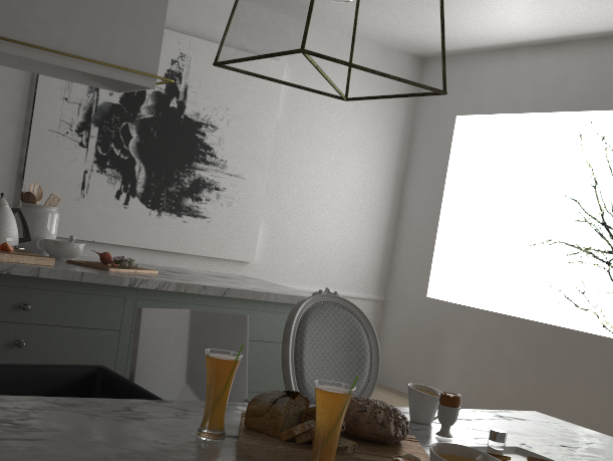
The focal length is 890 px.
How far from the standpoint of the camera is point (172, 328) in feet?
7.63

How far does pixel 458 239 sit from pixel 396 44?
1418mm

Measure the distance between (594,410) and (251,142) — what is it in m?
2.65

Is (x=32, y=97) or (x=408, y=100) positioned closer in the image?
(x=32, y=97)

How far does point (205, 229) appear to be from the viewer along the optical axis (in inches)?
222

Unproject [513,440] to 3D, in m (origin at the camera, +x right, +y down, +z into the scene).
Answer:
(0.49, 0.50, 2.09)

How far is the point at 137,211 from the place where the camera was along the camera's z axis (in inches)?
212

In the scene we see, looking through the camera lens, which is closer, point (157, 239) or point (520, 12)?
point (520, 12)

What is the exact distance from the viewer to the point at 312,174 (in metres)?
6.08

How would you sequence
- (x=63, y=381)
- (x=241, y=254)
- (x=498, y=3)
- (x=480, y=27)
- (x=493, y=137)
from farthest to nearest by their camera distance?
(x=493, y=137), (x=241, y=254), (x=480, y=27), (x=498, y=3), (x=63, y=381)

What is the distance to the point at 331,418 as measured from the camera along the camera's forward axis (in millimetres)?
1462

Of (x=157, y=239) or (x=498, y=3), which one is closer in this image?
(x=498, y=3)

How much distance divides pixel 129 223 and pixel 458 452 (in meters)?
4.15

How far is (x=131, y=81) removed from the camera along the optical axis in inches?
145

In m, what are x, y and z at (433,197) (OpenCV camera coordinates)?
(0.89, -0.23, 6.21)

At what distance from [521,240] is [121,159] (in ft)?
8.84

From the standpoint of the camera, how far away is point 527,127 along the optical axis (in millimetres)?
6128

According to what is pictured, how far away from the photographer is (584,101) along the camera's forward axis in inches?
206

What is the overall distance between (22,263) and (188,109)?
8.14 ft

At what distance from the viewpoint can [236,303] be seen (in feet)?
12.2

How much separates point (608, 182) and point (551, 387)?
1338 millimetres

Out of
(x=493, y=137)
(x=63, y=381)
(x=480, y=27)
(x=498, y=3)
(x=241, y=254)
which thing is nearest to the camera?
(x=63, y=381)

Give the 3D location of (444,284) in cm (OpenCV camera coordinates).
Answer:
(97, 38, 621)
